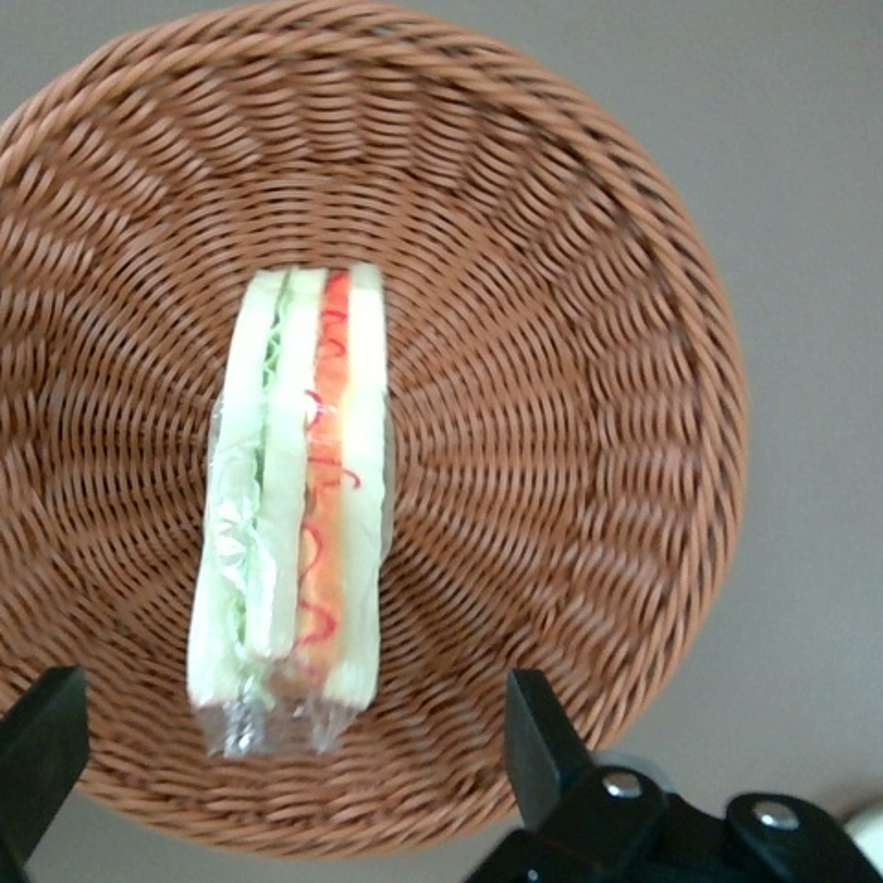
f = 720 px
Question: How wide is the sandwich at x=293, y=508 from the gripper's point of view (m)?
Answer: About 0.05 m.

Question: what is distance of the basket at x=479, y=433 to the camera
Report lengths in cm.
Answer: About 28 cm.

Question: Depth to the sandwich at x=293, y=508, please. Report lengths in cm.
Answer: About 18 cm.

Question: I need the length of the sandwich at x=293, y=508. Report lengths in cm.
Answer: About 14 cm.

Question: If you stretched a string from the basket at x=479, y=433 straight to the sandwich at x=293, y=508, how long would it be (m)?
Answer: About 0.12 m.

